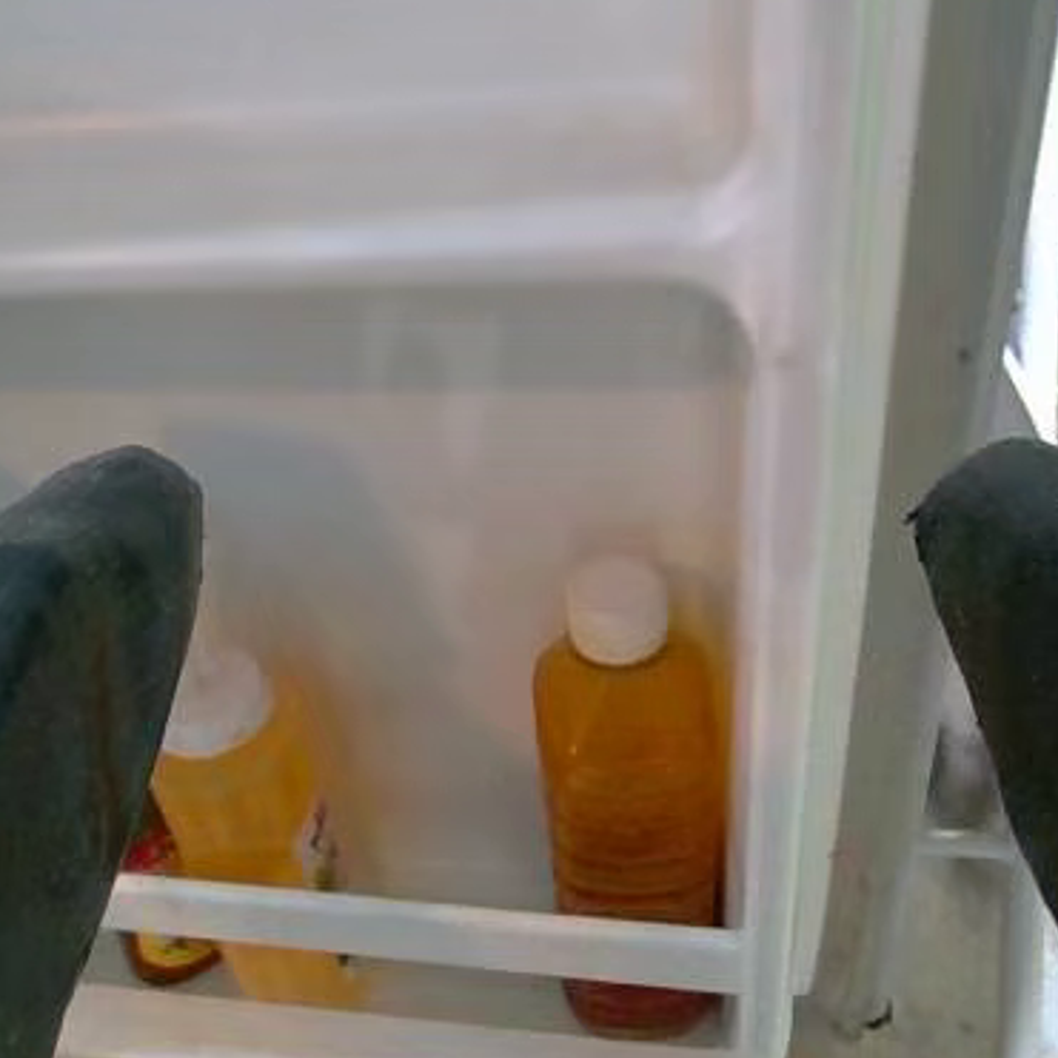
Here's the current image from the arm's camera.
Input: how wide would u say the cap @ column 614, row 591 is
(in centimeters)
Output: Roughly 2.8 cm
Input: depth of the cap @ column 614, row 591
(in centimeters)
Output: Roughly 33.7 cm
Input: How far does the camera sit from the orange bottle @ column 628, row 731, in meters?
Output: Roughly 0.346 m
